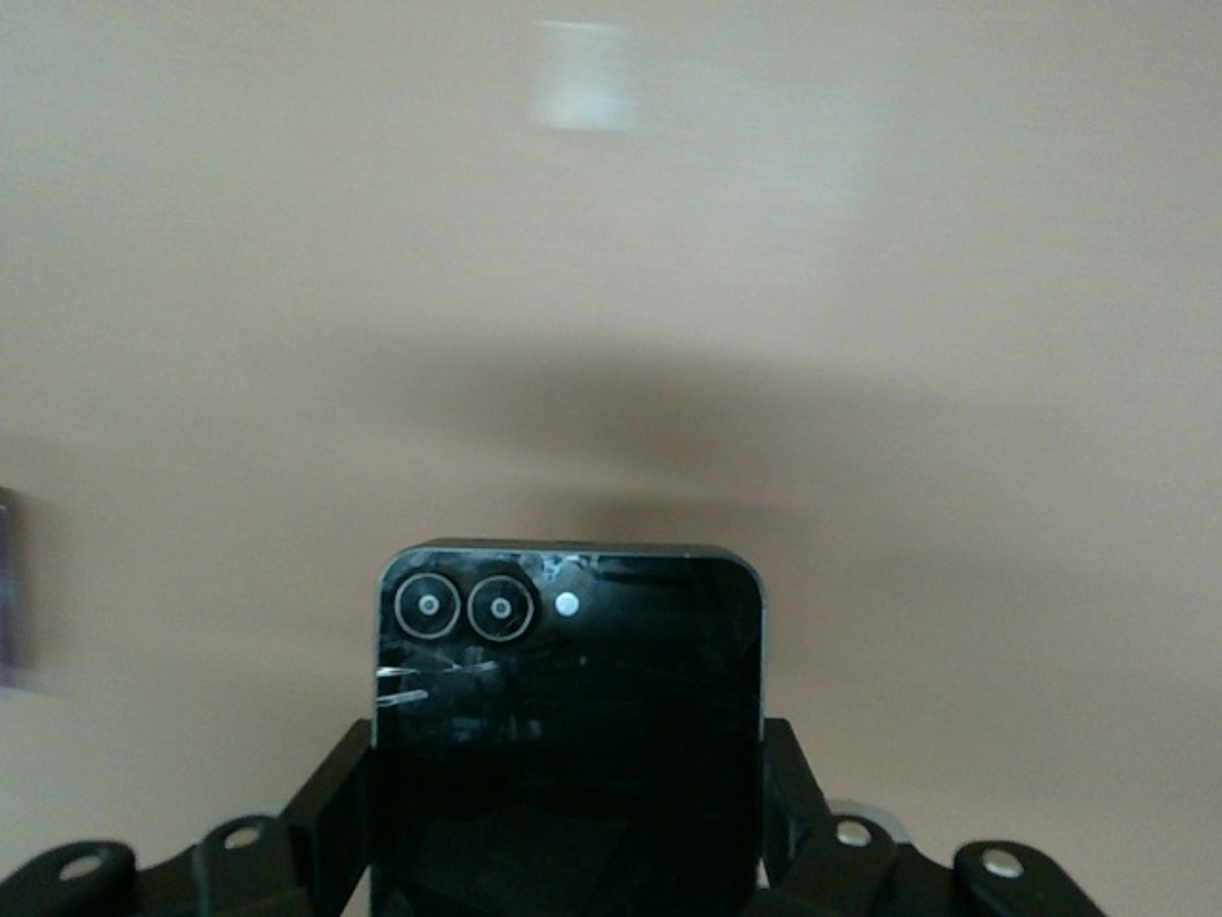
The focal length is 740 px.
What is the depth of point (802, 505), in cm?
25.3
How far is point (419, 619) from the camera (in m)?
0.137
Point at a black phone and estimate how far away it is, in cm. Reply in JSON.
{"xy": [569, 696], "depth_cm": 13.7}
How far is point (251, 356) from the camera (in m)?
0.257
